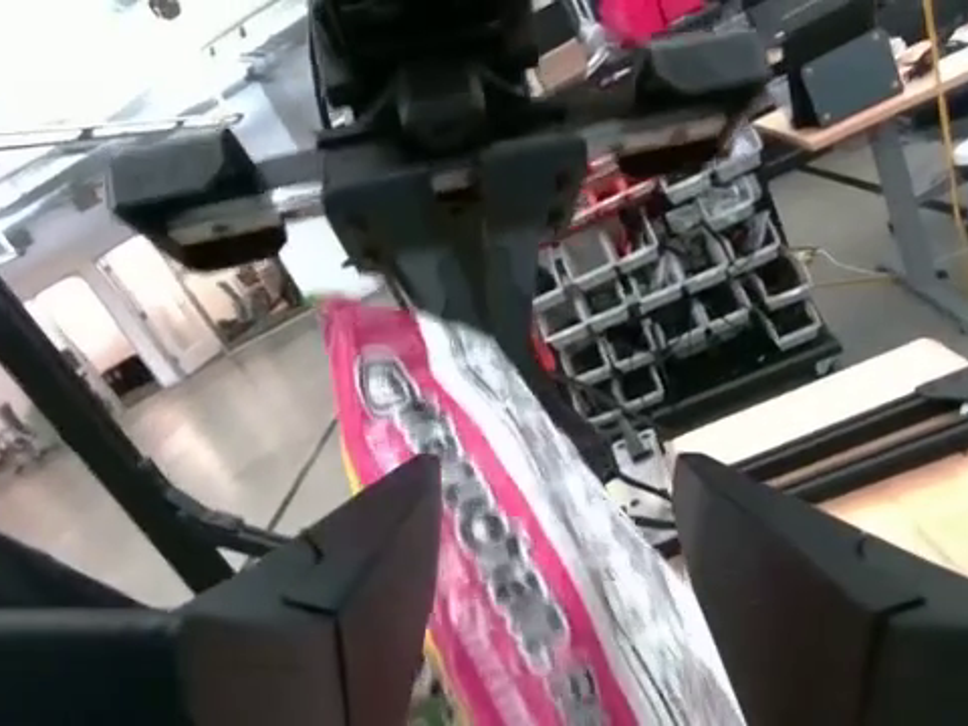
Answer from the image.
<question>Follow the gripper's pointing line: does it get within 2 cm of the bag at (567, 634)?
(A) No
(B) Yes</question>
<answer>(A) No</answer>
